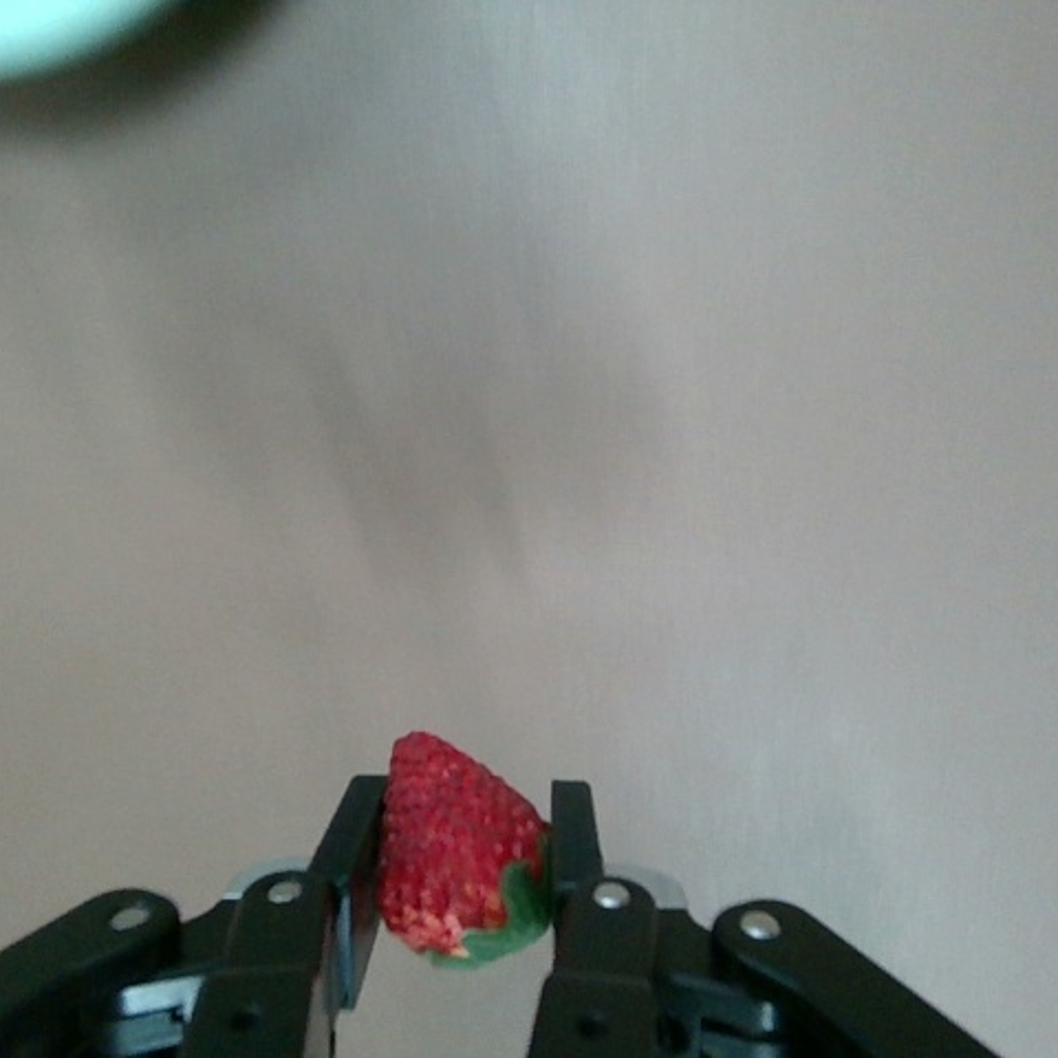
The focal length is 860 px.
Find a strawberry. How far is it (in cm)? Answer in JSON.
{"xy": [455, 847], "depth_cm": 13.2}
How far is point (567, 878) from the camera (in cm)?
12.5
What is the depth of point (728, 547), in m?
0.240
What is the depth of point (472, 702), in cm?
25.4
